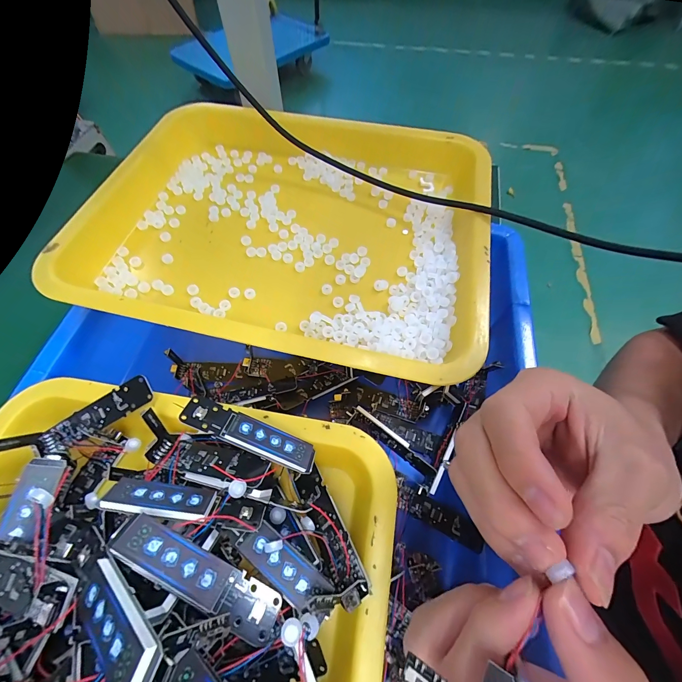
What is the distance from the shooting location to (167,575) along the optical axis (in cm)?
13.1

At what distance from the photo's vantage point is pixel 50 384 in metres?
0.212

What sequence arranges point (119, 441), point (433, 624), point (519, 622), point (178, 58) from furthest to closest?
point (178, 58), point (119, 441), point (433, 624), point (519, 622)

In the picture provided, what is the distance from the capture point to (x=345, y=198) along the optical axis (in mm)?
304

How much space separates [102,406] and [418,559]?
23.8 centimetres

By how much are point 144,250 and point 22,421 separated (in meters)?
0.152

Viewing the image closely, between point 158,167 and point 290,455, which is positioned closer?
point 290,455

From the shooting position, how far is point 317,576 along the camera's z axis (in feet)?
0.508

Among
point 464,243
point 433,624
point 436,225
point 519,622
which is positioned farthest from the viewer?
point 436,225

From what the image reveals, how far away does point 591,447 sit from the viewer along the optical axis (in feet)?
0.431

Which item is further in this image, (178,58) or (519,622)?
(178,58)

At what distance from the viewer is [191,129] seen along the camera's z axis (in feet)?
1.059

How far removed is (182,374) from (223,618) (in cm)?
20.7

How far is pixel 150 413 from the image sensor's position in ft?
0.610

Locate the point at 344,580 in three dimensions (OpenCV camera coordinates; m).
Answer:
(0.002, 0.123, 0.159)

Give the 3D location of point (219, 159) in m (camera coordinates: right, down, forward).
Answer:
(-0.129, -0.194, 0.332)

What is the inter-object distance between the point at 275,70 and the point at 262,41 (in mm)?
32

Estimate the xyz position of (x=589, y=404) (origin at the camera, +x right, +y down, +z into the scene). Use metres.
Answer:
(0.110, 0.028, 0.138)

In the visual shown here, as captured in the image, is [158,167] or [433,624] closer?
[433,624]

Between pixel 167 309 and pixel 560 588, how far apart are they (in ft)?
0.792

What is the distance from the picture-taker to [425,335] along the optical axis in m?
0.233

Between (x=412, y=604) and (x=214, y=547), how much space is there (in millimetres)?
147

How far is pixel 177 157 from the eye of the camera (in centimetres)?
32.1
